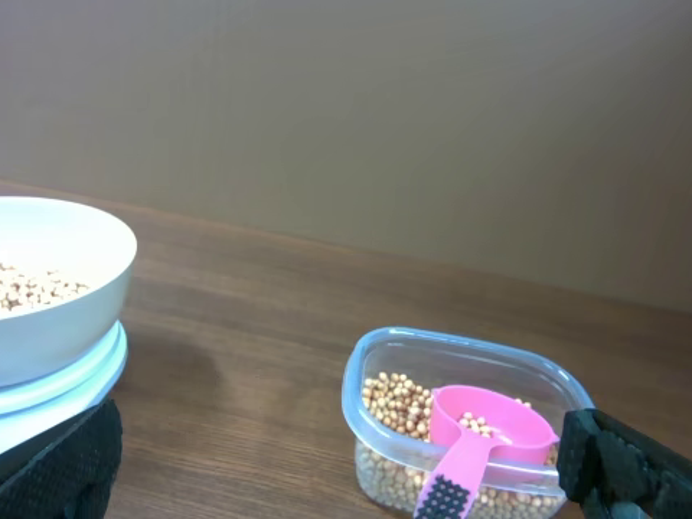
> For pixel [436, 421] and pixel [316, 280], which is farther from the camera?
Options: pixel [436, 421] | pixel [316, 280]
pixel [316, 280]
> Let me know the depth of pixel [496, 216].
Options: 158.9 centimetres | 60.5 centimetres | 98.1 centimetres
60.5 centimetres
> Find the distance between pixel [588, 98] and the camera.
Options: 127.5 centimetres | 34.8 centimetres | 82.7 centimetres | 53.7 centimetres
53.7 centimetres
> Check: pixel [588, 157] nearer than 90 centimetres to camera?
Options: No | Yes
Yes
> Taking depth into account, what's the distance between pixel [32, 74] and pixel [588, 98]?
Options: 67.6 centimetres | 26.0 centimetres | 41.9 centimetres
67.6 centimetres
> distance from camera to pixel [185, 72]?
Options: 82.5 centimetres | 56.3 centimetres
56.3 centimetres
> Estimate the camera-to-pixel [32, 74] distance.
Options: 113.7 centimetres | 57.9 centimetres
57.9 centimetres
